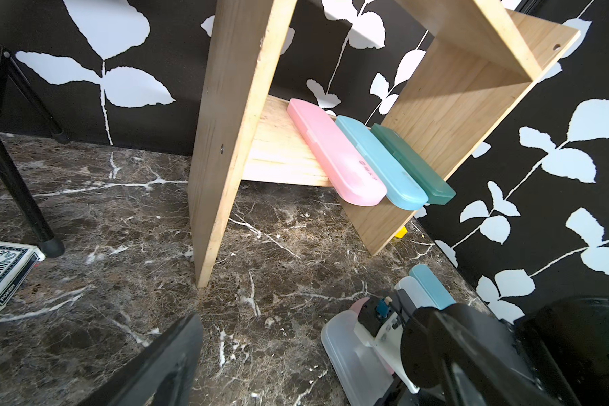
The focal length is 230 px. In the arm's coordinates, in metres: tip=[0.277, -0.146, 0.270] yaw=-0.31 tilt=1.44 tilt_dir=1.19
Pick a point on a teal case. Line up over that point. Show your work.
Teal case: at (407, 195)
Where the gripper would land: below the image
Gap right in the image ≈ 0.142 m
Gap up in the image ≈ 0.204 m
Image right, in the arm's axes = (cos(yaw), sin(yaw)) = (cos(-0.31), sin(-0.31)) = (0.952, -0.305)
Image up, in the arm's axes = (-sin(yaw), cos(yaw)) = (0.305, 0.952)
Move = gap right × image right + gap up × image up = 0.142 × (0.952, -0.305) + 0.204 × (0.305, 0.952) = (0.197, 0.151) m
New position = tip + move = (0.277, -0.146) + (0.197, 0.151) = (0.474, 0.005) m
Length of the move = √(0.197² + 0.151²) = 0.248 m
Already lined up (within 0.02 m)? 0.248 ≥ 0.02, so no
